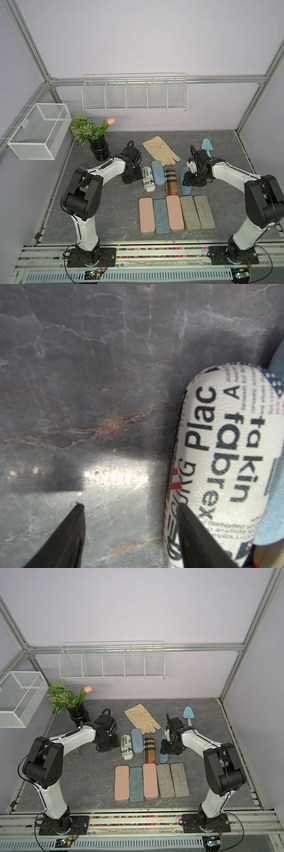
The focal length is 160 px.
Should the arm shift up or down, in the image from its camera, to be aimed at the white newsprint-patterned oval case @ 225,453?
Up
how far left-right is the white newsprint-patterned oval case @ 225,453 relative to the hand
Answer in centimeters.
Right 5.3 cm
how far in front of the tool tip is the white newsprint-patterned oval case @ 225,453, along the approach
Answer in centimeters.
About 0.8 cm
